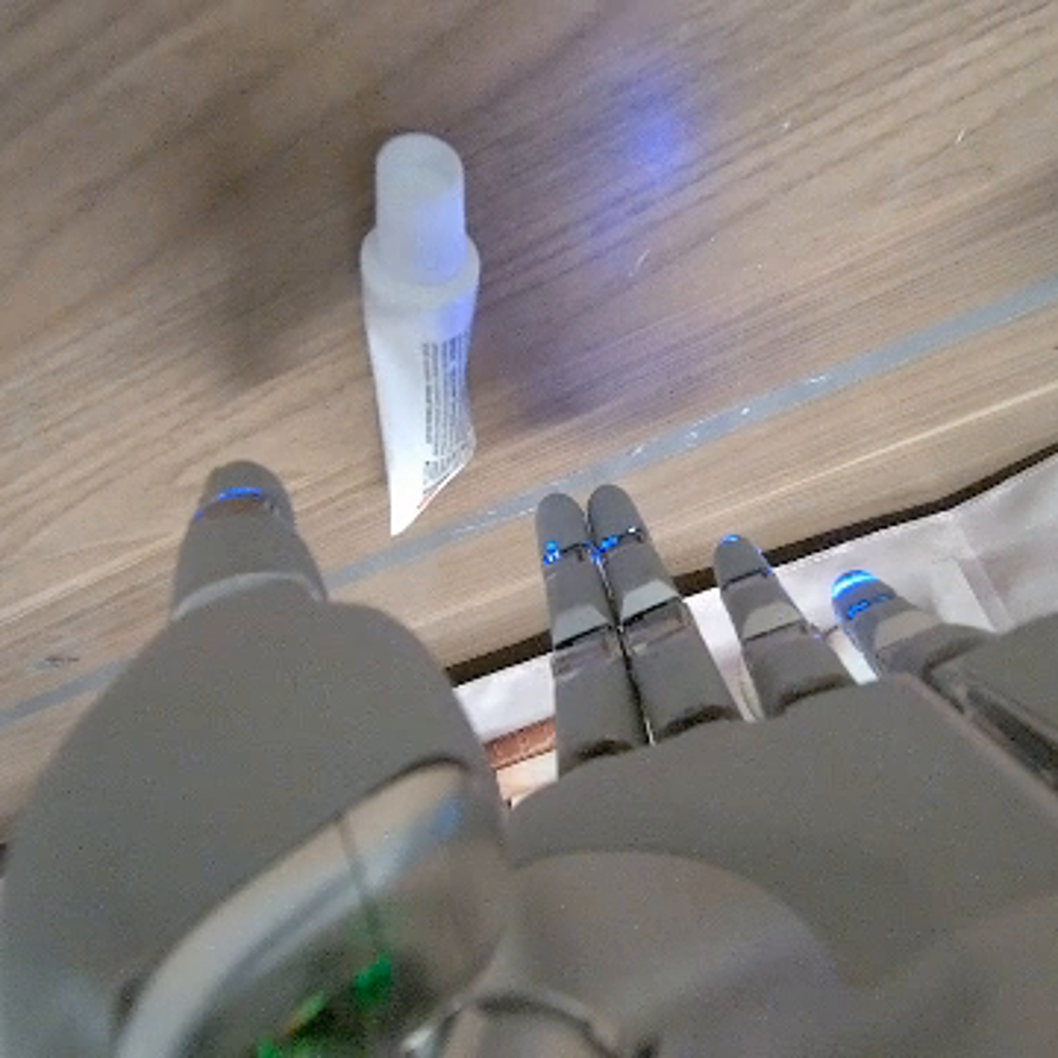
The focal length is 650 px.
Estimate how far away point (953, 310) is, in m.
0.230
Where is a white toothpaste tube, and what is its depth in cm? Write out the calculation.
Location: (424, 324)
Edges: (370, 336), (472, 330)
Apparent size = sqrt((472 - 370)**2 + (336 - 330)**2) = 102 px
True size ~ 2.3 cm
Distance from the camera = focal length * true size / apparent size = 650 * 2.3 / 102 = 14.7 cm
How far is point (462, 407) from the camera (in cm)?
17.0
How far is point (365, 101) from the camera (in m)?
0.116
